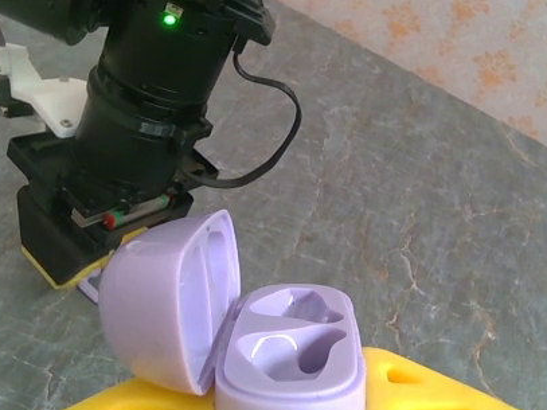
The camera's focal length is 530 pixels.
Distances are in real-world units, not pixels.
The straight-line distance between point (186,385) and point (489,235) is 18.3 in.
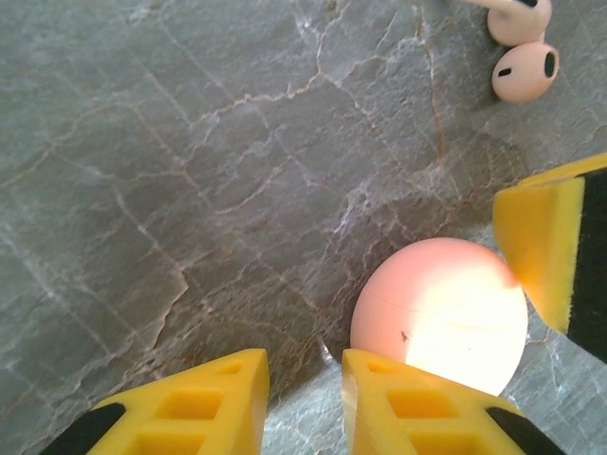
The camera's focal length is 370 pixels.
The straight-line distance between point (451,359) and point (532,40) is 3.5 in.
